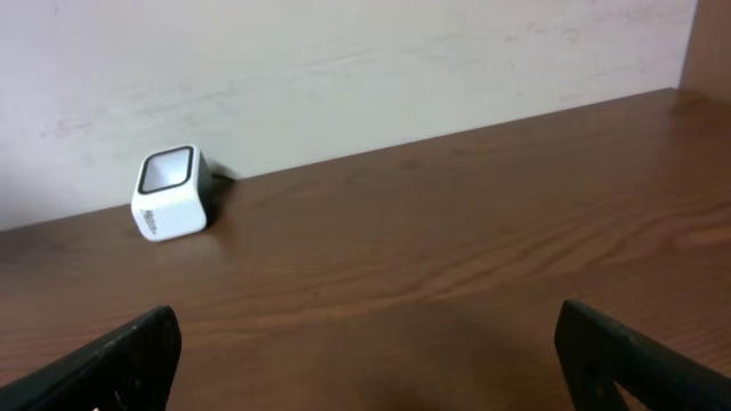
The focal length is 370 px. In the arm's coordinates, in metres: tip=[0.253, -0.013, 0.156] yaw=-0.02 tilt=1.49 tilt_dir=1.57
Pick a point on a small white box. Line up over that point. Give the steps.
Small white box: pixel (171, 198)
Going straight down, the gripper lands: below the image
Offset right in the image ≈ -0.271 m
Offset up in the image ≈ 0.346 m
Image right, in the arm's axes = (cos(yaw), sin(yaw)) = (cos(-0.02), sin(-0.02)) = (1.000, -0.020)
Image up, in the arm's axes = (-sin(yaw), cos(yaw)) = (0.020, 1.000)
Move = offset right * image right + offset up * image up = -0.271 * (1.000, -0.020) + 0.346 * (0.020, 1.000) = (-0.264, 0.351) m
Goal = tip + move = (0.253, -0.013) + (-0.264, 0.351) = (-0.011, 0.338) m
Distance to move = sqrt((-0.264)^2 + 0.351^2) = 0.439 m
Lined up to begin with (within 0.02 m)? 0.439 >= 0.02, so no
